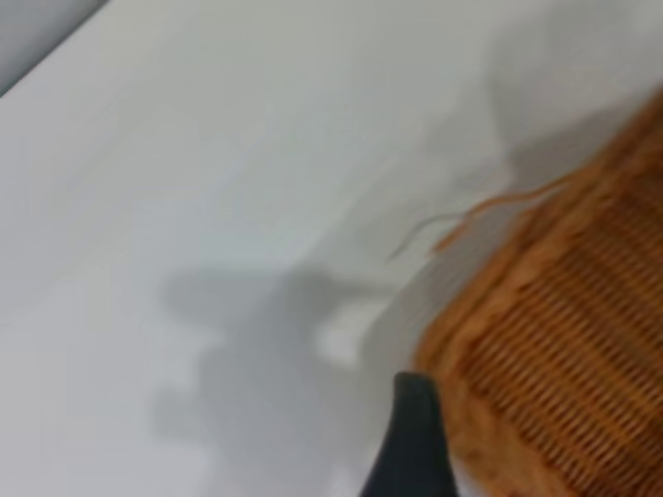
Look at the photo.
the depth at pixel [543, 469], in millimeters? 337 mm
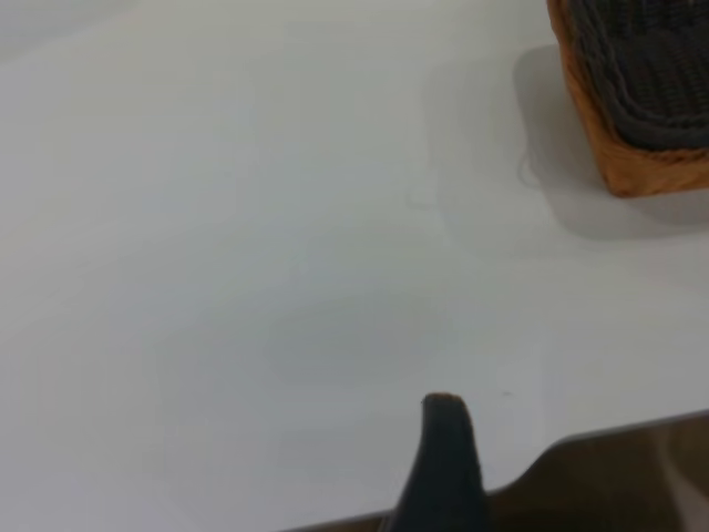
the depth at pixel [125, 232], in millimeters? 538 mm
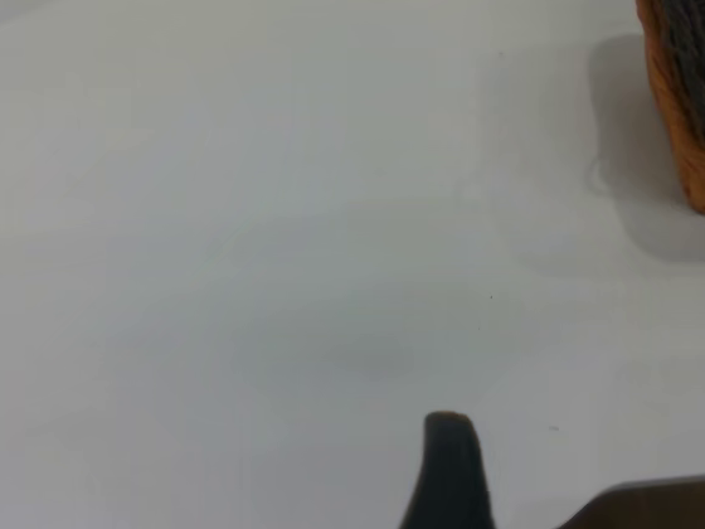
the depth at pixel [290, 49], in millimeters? 619 mm
